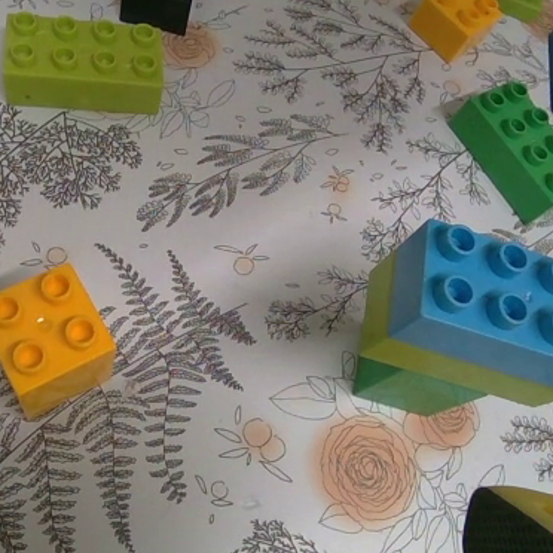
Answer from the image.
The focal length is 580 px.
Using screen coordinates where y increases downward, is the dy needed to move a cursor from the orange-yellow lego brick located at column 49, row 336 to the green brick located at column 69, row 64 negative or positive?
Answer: negative
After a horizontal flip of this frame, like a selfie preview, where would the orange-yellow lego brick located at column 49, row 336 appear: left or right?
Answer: right
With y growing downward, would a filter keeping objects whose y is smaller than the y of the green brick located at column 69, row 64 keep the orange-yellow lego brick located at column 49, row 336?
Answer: no
